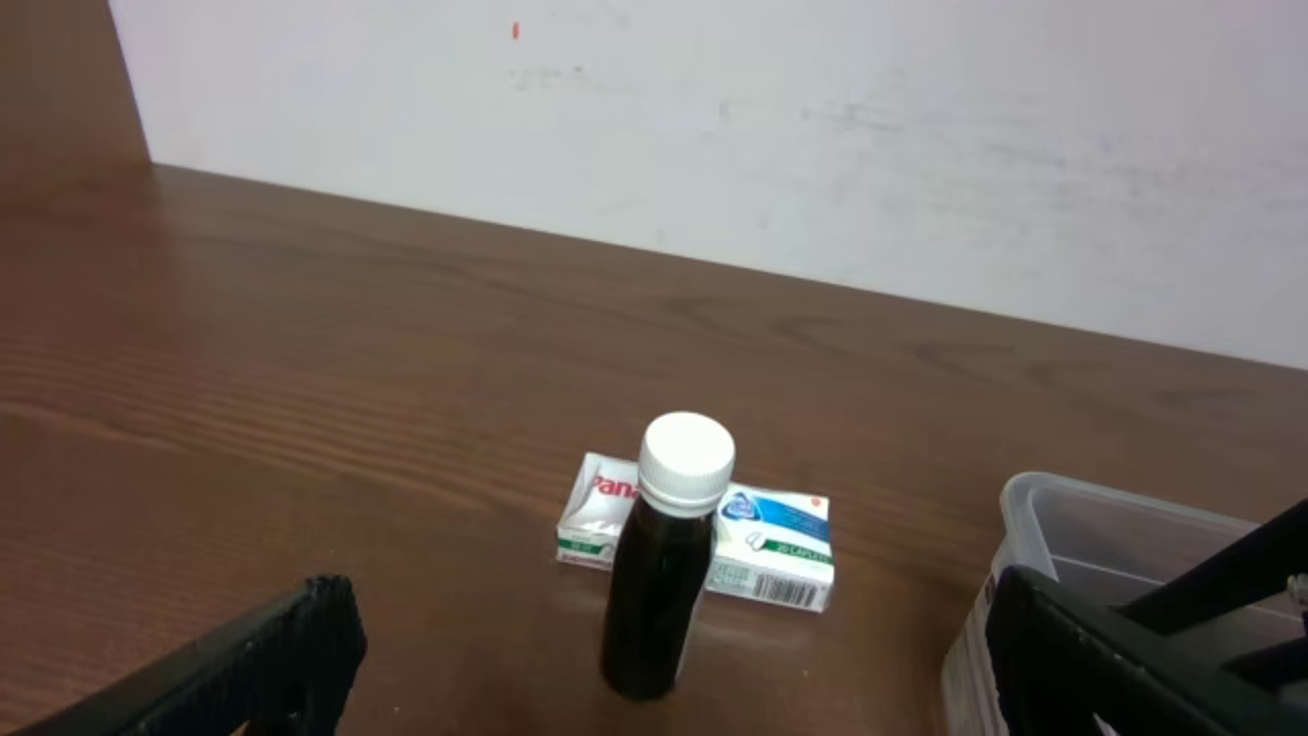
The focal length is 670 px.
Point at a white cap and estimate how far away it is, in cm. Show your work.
Location: (687, 450)
Edges: (673, 513), (698, 414)
Size in pixels = √((698 - 673)² + (513 - 414)²) = 102 px
Actual size ≈ 3.4 cm
Depth = focal length · actual size / size in pixels = 670 · 3.4 / 102 = 22.3 cm
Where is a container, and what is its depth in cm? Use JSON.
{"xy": [1110, 540], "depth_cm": 24.5}
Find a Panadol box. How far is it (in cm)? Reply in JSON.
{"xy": [773, 563], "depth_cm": 28.1}
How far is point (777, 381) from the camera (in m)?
0.461
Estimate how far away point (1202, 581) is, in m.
0.159
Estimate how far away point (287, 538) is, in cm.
29.5
